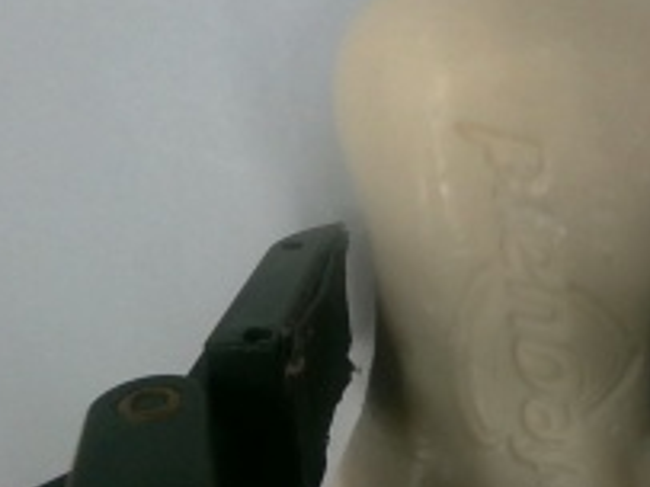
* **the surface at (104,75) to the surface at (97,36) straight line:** 0.006 m
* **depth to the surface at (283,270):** 0.086 m
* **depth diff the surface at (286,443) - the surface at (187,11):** -0.042 m
